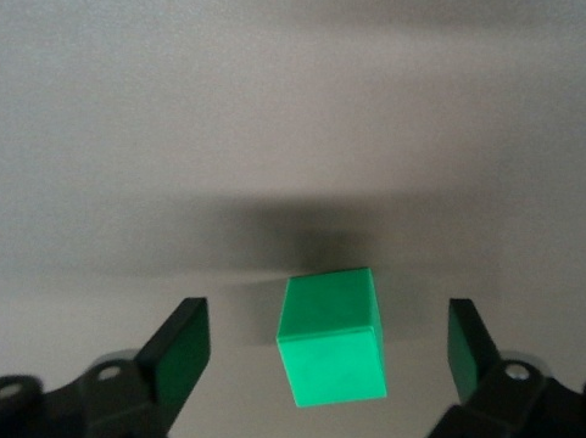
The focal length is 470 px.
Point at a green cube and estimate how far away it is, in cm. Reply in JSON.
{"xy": [331, 342], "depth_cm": 15.3}
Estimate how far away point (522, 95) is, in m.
0.156
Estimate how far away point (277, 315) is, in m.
0.191
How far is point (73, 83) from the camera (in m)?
0.157
